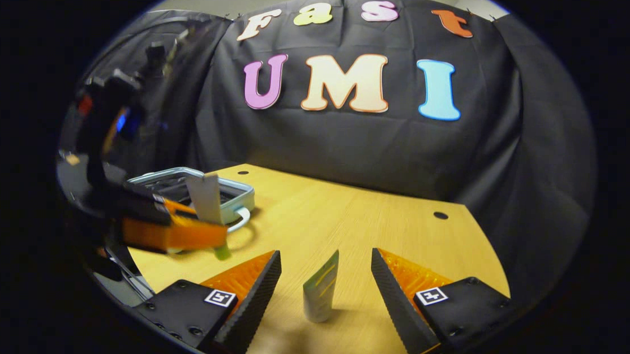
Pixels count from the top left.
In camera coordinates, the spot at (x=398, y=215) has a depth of 0.517 m.
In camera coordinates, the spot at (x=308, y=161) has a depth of 0.815 m.
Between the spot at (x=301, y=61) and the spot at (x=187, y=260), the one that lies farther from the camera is the spot at (x=301, y=61).
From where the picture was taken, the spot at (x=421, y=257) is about 0.321 m away.
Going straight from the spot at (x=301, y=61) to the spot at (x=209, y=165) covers 0.912 m.
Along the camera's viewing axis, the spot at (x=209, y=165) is 1.064 m out.
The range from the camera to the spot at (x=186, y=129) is 0.919 m.
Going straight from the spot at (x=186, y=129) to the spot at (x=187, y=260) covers 1.012 m.
